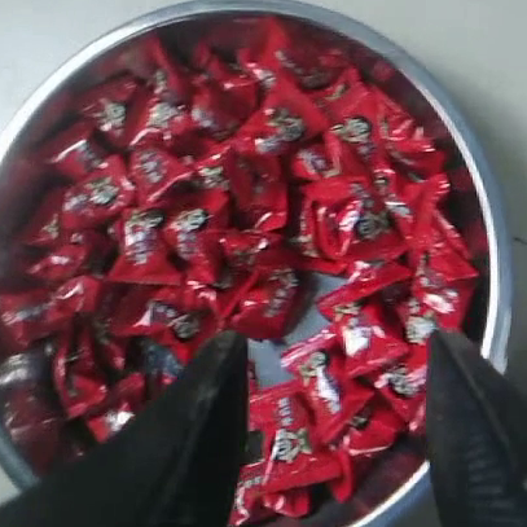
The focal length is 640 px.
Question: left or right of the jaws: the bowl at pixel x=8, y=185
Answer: left

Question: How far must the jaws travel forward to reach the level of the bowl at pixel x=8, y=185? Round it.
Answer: 17 centimeters

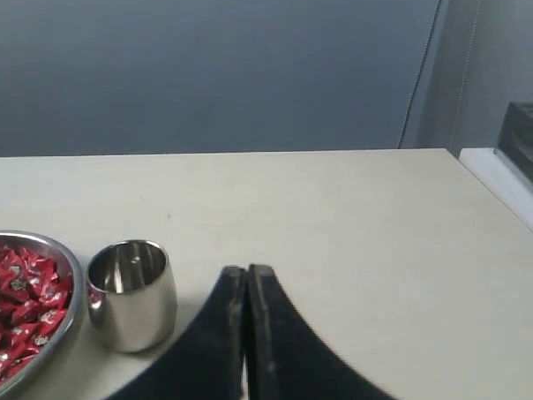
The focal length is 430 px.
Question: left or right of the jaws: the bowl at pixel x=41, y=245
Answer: left

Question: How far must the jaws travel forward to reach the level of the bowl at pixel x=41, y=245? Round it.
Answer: 30 centimeters

